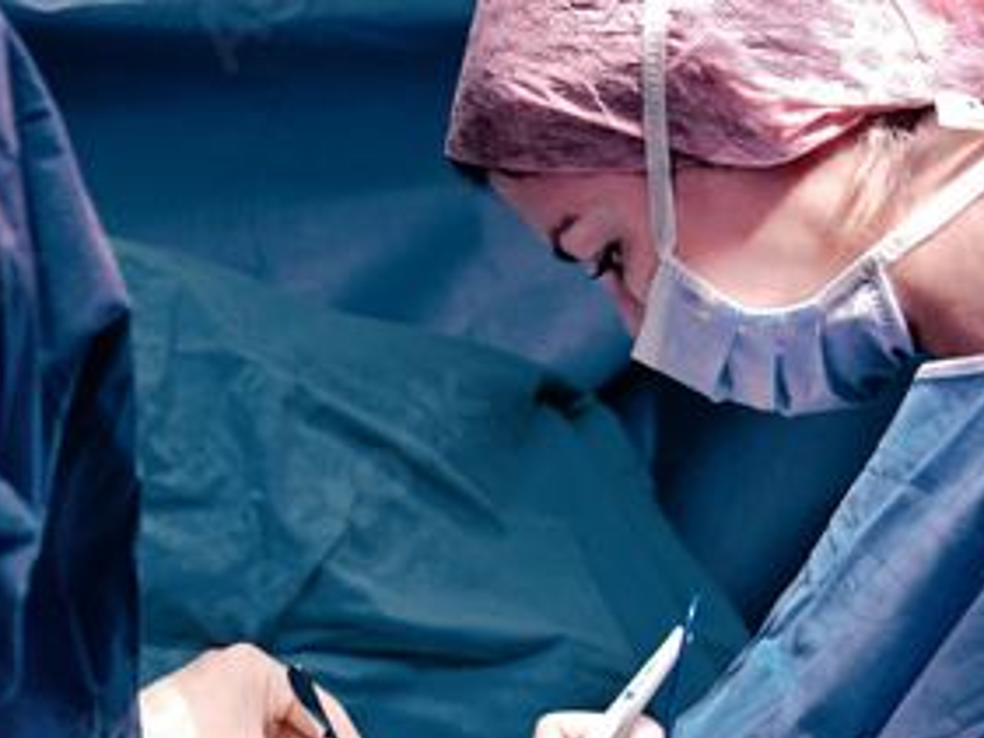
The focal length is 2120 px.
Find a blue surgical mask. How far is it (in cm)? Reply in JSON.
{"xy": [779, 341], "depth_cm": 81.6}
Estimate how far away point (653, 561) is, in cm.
114.7
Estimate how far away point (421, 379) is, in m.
1.140
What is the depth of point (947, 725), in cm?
69.4
